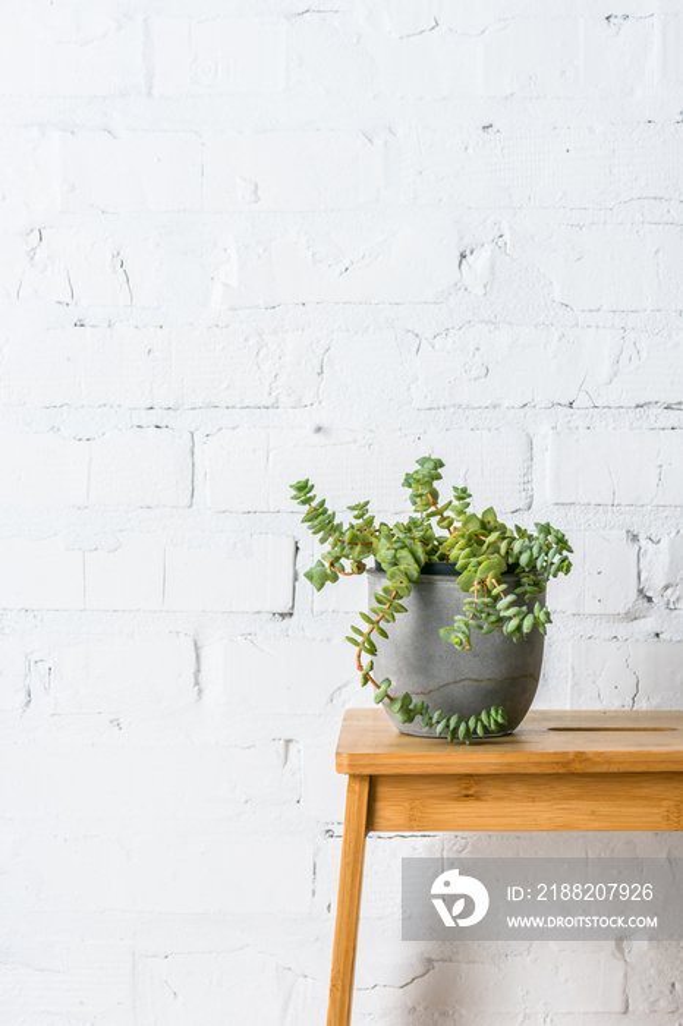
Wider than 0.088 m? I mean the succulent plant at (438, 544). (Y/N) Y.
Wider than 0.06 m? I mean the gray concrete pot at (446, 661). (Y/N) Y.
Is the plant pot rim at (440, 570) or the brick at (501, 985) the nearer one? The plant pot rim.
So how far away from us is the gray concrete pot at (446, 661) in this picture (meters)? Approx. 1.014 m.
